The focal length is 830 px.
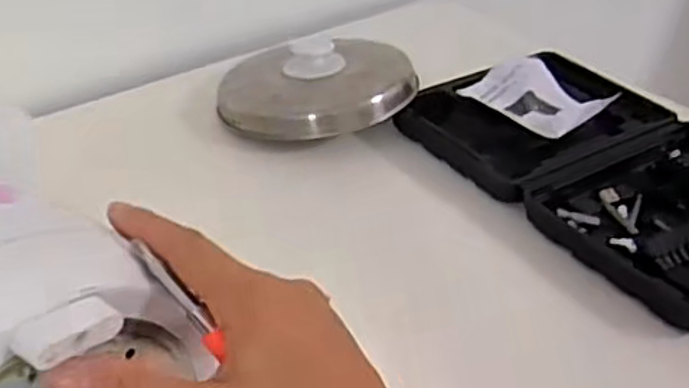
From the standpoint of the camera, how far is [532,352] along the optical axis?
2.063 ft

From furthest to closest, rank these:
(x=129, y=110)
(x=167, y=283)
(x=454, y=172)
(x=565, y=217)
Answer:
(x=129, y=110), (x=454, y=172), (x=565, y=217), (x=167, y=283)

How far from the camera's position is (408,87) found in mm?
789

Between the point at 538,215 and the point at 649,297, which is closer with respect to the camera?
the point at 649,297

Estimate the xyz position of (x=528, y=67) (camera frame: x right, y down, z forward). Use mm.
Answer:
(175, -121, 795)

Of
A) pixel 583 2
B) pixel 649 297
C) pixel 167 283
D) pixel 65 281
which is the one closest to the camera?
pixel 65 281

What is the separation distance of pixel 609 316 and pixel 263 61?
15.77 inches

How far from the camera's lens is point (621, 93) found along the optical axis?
791 mm

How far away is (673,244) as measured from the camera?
2.044ft

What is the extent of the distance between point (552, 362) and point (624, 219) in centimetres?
12.7

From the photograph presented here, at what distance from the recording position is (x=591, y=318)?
0.600m

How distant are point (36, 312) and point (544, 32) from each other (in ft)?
5.998

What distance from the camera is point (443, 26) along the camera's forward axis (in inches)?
63.44

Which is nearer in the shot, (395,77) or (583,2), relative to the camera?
(395,77)

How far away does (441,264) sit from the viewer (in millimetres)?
675

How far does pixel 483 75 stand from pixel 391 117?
103mm

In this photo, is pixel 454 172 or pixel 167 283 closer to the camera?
pixel 167 283

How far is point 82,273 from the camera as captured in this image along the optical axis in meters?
0.300

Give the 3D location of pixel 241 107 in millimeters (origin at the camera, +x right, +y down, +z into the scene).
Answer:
(-95, -79, 763)

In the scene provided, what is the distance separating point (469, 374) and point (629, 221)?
0.173 metres

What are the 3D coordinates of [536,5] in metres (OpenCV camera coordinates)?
(0.454, -0.446, 1.961)

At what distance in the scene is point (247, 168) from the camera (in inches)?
30.04

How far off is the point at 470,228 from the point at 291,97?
0.200 metres
